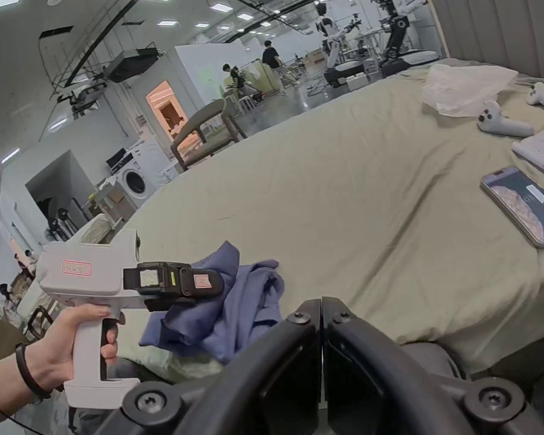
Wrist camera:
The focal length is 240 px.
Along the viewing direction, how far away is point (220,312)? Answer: 30.9 centimeters
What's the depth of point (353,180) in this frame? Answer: 45.6 centimeters
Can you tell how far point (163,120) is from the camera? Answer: 755.8 centimeters
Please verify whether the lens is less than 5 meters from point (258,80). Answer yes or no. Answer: No
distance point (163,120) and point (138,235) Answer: 804.1 centimeters
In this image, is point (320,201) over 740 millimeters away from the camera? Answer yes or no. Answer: No
